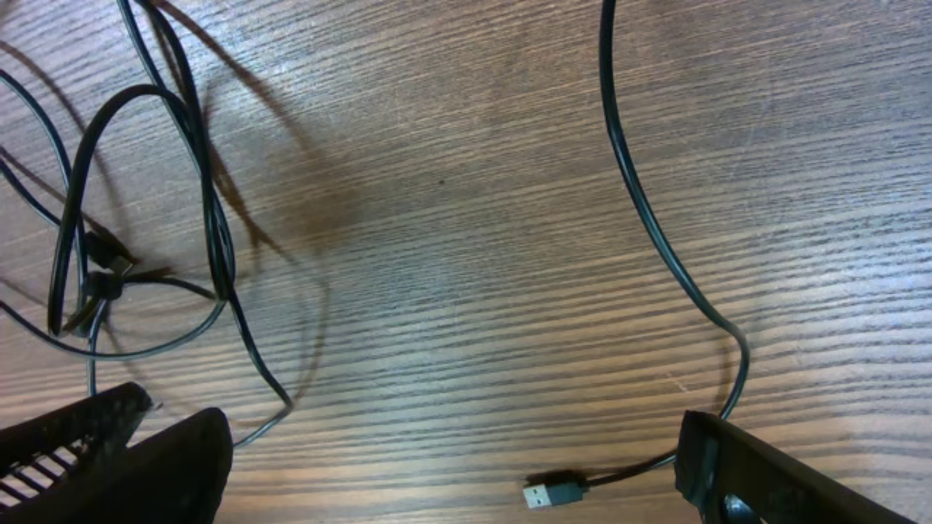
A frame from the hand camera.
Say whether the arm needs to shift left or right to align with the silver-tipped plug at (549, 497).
right
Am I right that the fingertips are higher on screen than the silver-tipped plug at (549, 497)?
yes
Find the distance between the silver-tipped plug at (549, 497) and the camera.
around 25.0 cm
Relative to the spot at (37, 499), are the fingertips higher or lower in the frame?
higher
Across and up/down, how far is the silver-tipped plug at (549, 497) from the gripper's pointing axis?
right: 4.6 cm; down: 14.7 cm
